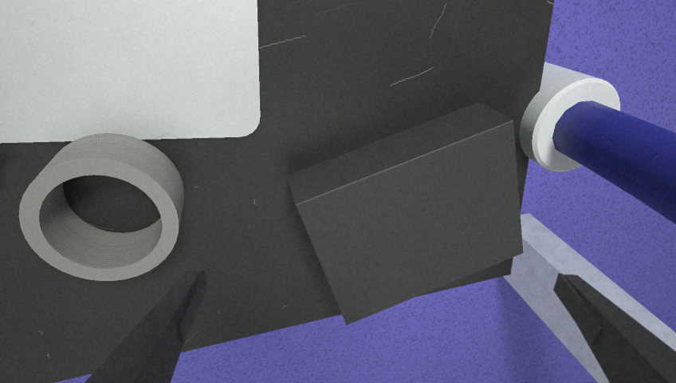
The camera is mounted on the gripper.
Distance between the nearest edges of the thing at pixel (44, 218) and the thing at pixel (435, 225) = 0.08 metres
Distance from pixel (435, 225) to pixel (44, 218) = 0.29 metres
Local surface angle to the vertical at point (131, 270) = 89 degrees
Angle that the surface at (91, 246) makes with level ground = 90 degrees
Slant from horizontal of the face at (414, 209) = 0 degrees
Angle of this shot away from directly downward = 31 degrees
